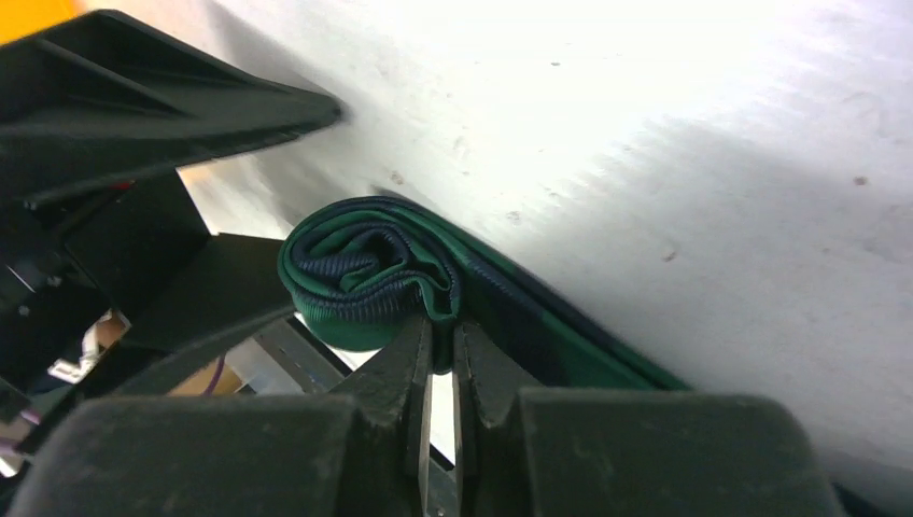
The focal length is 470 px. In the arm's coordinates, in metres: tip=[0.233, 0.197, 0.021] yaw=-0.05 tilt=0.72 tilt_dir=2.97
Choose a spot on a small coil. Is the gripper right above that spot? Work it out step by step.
Small coil: at (366, 280)
Where the gripper would land: (463, 296)
Gap right in the image ≈ -0.016 m
Gap up in the image ≈ 0.018 m
Image right, in the arm's axes = (cos(yaw), sin(yaw)) = (cos(-0.05), sin(-0.05)) = (0.999, -0.050)
Image up, in the arm's axes = (-sin(yaw), cos(yaw)) = (0.050, 0.999)
Move = gap right · image right + gap up · image up = -0.016 · (0.999, -0.050) + 0.018 · (0.050, 0.999) = (-0.015, 0.019) m
Target = tip + move = (0.233, 0.197) + (-0.015, 0.019) = (0.218, 0.216) m
Distance to move = √((-0.015)² + 0.019²) = 0.024 m
Lined up (within 0.02 m)? 0.024 ≥ 0.02, so no
